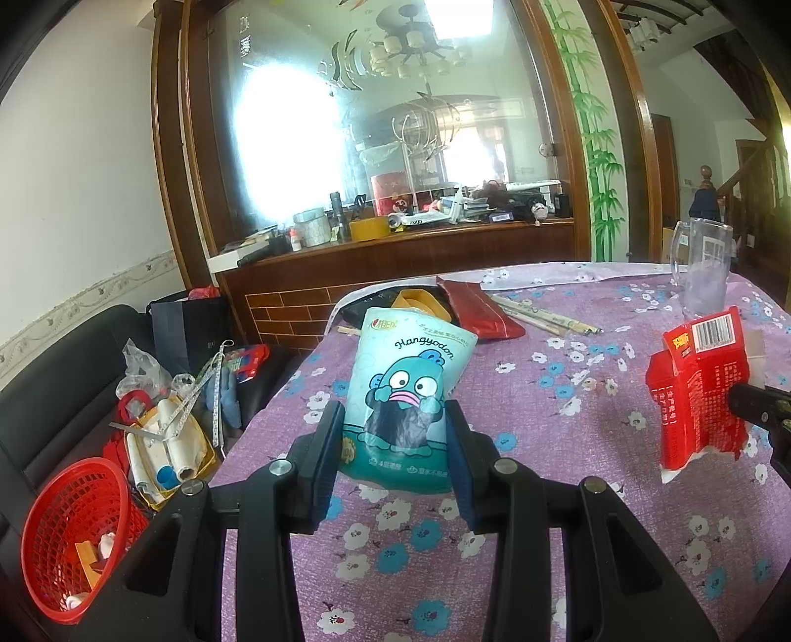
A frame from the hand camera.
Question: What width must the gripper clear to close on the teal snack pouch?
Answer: 3.9 centimetres, roughly.

